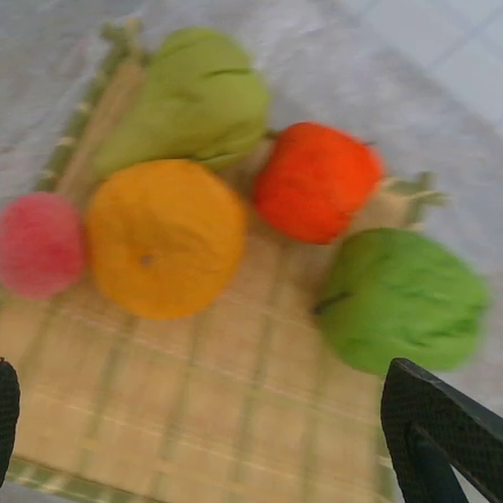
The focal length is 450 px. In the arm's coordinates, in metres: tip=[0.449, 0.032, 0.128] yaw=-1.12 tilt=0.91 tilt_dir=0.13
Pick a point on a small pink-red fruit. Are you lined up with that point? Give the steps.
Small pink-red fruit: at (36, 245)
Going straight down, the gripper lands at: (103, 394)
Gap right in the image ≈ -0.035 m
Gap up in the image ≈ 0.049 m
Image right, in the arm's axes = (cos(yaw), sin(yaw)) = (cos(-1.12), sin(-1.12)) = (0.436, -0.900)
Image up, in the arm's axes = (-sin(yaw), cos(yaw)) = (0.900, 0.436)
Move = gap right × image right + gap up × image up = -0.035 × (0.436, -0.900) + 0.049 × (0.900, 0.436) = (0.029, 0.053) m
New position = tip + move = (0.449, 0.032) + (0.029, 0.053) = (0.478, 0.085) m
Distance to move = √(0.029² + 0.053²) = 0.060 m
Lined up (within 0.02 m)? 0.060 ≥ 0.02, so no
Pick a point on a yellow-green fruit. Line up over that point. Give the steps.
Yellow-green fruit: at (196, 102)
Going straight down, the gripper lands at: (103, 394)
Gap right in the image ≈ 0.021 m
Gap up in the image ≈ 0.114 m
Image right, in the arm's axes = (cos(yaw), sin(yaw)) = (cos(-1.12), sin(-1.12)) = (0.436, -0.900)
Image up, in the arm's axes = (-sin(yaw), cos(yaw)) = (0.900, 0.436)
Move = gap right × image right + gap up × image up = 0.021 × (0.436, -0.900) + 0.114 × (0.900, 0.436) = (0.112, 0.031) m
New position = tip + move = (0.449, 0.032) + (0.112, 0.031) = (0.561, 0.063) m
Distance to move = √(0.112² + 0.031²) = 0.116 m
Already lined up (within 0.02 m)? 0.116 ≥ 0.02, so no
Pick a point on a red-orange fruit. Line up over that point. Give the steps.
Red-orange fruit: at (316, 180)
Going straight down, the gripper lands at: (103, 394)
Gap right in the image ≈ 0.081 m
Gap up in the image ≈ 0.091 m
Image right, in the arm's axes = (cos(yaw), sin(yaw)) = (cos(-1.12), sin(-1.12)) = (0.436, -0.900)
Image up, in the arm's axes = (-sin(yaw), cos(yaw)) = (0.900, 0.436)
Move = gap right × image right + gap up × image up = 0.081 × (0.436, -0.900) + 0.091 × (0.900, 0.436) = (0.117, -0.033) m
New position = tip + move = (0.449, 0.032) + (0.117, -0.033) = (0.566, -0.001) m
Distance to move = √(0.117² + (-0.033)²) = 0.122 m
Already lined up (within 0.02 m)? 0.122 ≥ 0.02, so no
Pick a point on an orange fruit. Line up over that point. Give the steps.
Orange fruit: at (165, 237)
Going straight down, the gripper lands at: (103, 394)
Gap right in the image ≈ 0.010 m
Gap up in the image ≈ 0.054 m
Image right, in the arm's axes = (cos(yaw), sin(yaw)) = (cos(-1.12), sin(-1.12)) = (0.436, -0.900)
Image up, in the arm's axes = (-sin(yaw), cos(yaw)) = (0.900, 0.436)
Move = gap right × image right + gap up × image up = 0.010 × (0.436, -0.900) + 0.054 × (0.900, 0.436) = (0.053, 0.015) m
New position = tip + move = (0.449, 0.032) + (0.053, 0.015) = (0.502, 0.047) m
Distance to move = √(0.053² + 0.015²) = 0.055 m
Already lined up (within 0.02 m)? 0.055 ≥ 0.02, so no
